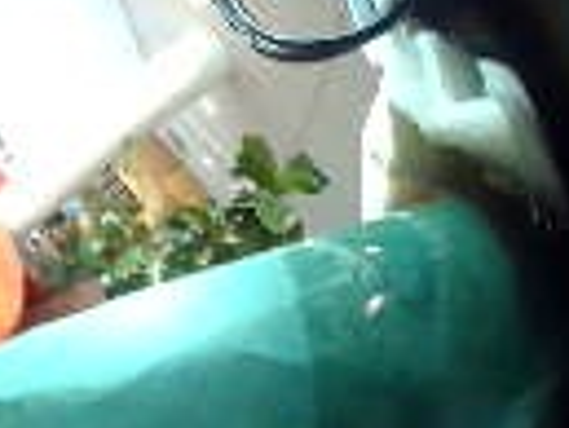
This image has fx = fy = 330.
How much depth separates the surface at (116, 222) from the surface at (99, 143)? Give it in metres. No need to be exact. Answer: Something like 0.7 m.
What's nearer the camera in this picture, the surface at (138, 134) or the surface at (108, 222)? Answer: The nearer one is the surface at (108, 222).
Measured from the camera, is the surface at (112, 244) farther than the surface at (24, 214)? Answer: No.
More than 1 m between the camera and the surface at (191, 253)? Answer: Yes.
